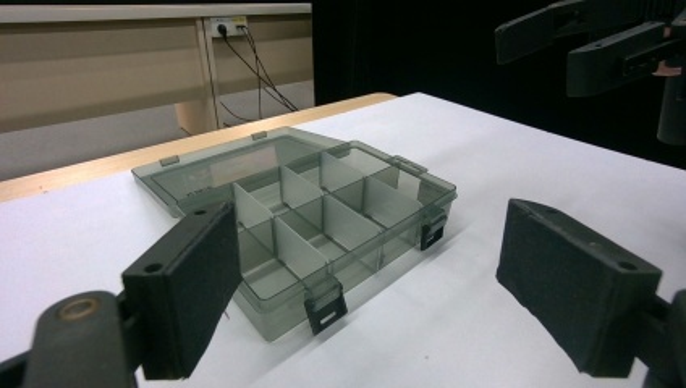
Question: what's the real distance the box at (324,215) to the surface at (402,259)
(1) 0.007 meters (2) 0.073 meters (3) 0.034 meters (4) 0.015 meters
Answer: 2

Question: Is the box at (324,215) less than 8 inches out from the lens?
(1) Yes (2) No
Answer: 2

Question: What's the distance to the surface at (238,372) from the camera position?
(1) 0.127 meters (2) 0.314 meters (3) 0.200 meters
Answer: 3

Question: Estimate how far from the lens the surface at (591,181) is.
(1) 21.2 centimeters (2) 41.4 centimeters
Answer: 2

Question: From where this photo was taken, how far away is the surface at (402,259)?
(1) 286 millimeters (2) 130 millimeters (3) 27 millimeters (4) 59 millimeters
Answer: 1

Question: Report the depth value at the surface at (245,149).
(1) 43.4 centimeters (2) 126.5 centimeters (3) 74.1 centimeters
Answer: 1

